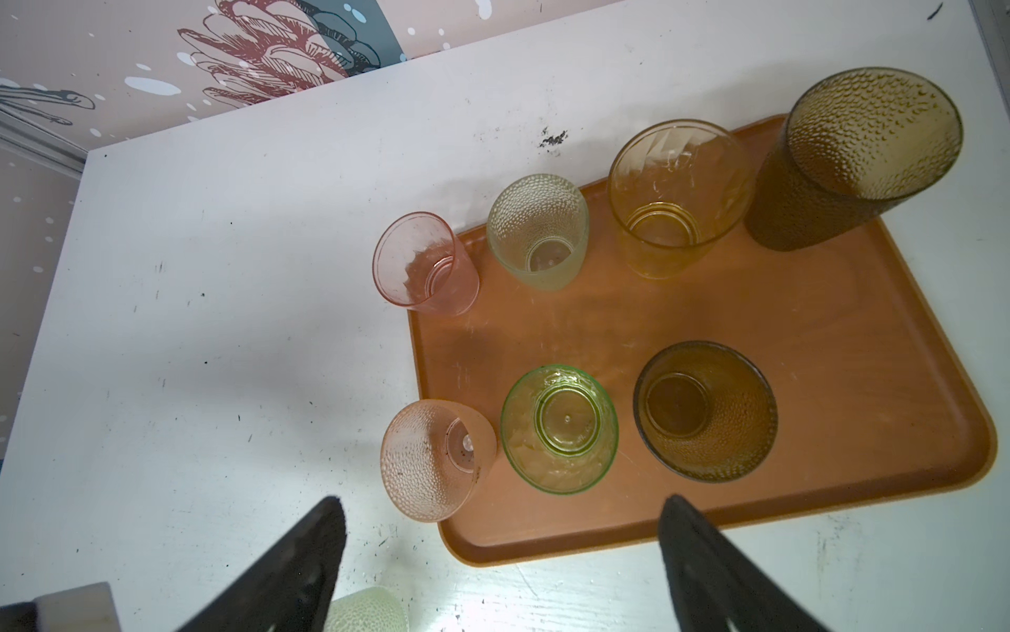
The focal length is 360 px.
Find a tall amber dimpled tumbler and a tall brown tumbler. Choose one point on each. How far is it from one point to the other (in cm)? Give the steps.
Tall amber dimpled tumbler: at (692, 152), depth ≈ 23.9 cm
Tall brown tumbler: at (868, 143), depth ≈ 22.2 cm
Gap in the image plane ≈ 10.1 cm
Depth gap = 23.9 − 22.2 = 1.7 cm
Straight-line distance = √(gap in the image plane² + depth gap²) = √(10.1² + 1.7²) = 10.2 cm
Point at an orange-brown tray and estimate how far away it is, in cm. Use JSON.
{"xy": [885, 426], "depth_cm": 23.9}
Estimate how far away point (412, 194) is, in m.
0.391
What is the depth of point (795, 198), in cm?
20.7
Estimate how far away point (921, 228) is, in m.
0.258
